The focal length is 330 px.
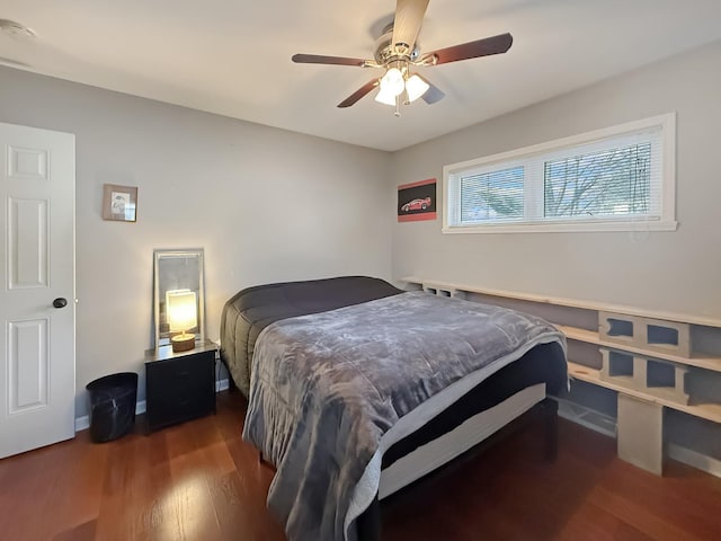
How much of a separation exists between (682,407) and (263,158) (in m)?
3.56

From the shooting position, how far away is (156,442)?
2.24m

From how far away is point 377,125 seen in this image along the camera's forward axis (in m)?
3.18

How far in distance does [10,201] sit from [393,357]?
2504mm

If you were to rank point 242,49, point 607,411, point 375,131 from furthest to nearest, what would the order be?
1. point 375,131
2. point 607,411
3. point 242,49

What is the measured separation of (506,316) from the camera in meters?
2.04

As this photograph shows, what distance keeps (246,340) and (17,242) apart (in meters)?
1.53

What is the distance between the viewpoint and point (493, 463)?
2039 millimetres

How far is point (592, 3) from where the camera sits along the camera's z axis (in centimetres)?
157

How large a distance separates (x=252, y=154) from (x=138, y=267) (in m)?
1.39

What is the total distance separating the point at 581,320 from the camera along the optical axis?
2.49 meters

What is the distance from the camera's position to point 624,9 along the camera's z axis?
1.60 meters

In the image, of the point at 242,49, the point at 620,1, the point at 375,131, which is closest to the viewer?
the point at 620,1

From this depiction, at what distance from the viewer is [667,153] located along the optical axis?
204cm

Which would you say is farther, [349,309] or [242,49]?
[349,309]

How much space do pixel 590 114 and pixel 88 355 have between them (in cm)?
405

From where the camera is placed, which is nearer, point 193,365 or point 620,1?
point 620,1

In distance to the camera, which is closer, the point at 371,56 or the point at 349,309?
the point at 371,56

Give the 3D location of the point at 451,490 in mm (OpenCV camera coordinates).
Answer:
(503, 1222, 1821)

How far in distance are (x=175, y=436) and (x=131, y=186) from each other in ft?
6.16

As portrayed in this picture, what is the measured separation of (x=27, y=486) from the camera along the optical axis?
182 centimetres

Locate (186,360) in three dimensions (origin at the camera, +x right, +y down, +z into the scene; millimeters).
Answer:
(-1299, 669, 2451)

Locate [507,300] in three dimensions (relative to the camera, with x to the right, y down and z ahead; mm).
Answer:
(1331, 270, 2973)
